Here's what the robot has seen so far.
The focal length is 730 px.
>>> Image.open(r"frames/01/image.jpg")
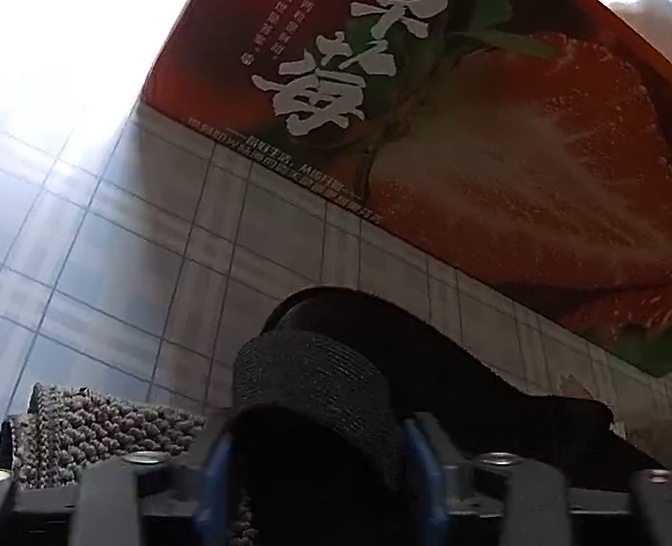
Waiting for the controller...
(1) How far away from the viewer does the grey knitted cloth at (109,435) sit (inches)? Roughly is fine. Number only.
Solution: 6
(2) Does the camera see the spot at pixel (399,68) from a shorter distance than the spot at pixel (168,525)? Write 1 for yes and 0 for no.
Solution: 0
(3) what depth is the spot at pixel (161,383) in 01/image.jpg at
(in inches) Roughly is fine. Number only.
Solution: 8
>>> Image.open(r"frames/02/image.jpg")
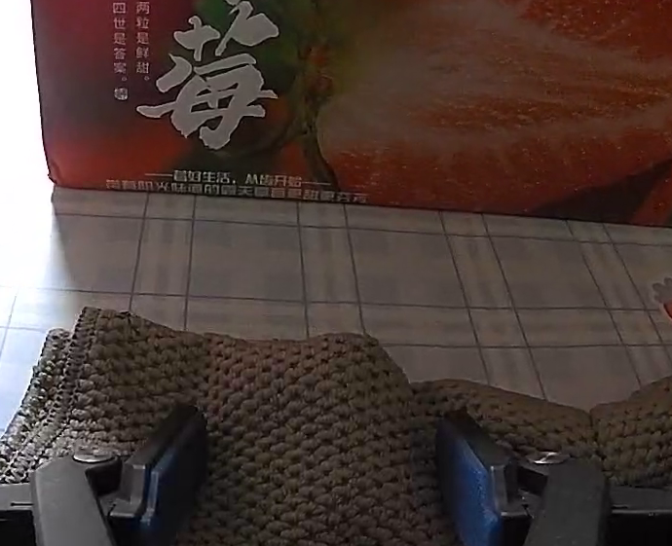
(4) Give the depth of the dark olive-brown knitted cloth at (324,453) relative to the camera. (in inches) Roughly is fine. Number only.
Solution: 6
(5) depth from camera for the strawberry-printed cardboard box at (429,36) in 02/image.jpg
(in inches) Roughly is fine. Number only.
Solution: 8
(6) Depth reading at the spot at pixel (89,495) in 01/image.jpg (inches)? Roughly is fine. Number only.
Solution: 4
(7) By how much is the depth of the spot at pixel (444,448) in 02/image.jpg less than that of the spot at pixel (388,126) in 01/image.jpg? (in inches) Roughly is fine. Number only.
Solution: 5
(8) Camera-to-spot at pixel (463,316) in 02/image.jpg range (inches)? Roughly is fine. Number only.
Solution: 9
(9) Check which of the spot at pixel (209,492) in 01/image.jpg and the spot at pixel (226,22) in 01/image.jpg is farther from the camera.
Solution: spot at pixel (226,22) in 01/image.jpg
